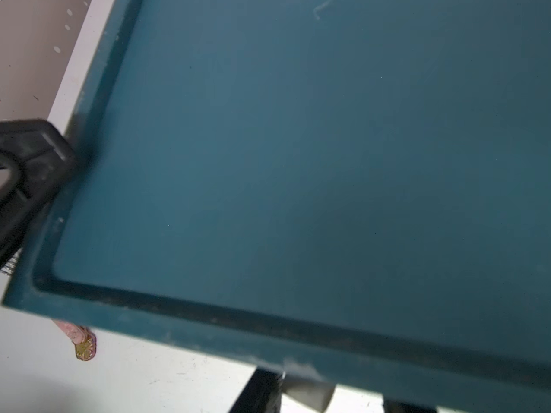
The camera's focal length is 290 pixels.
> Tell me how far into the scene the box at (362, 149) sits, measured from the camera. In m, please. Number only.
0.072
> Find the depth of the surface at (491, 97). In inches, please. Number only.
2.4
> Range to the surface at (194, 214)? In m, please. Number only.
0.084
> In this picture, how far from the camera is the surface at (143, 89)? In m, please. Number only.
0.106
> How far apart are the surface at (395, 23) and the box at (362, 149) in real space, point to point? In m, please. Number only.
0.036
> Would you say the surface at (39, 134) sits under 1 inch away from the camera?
No.
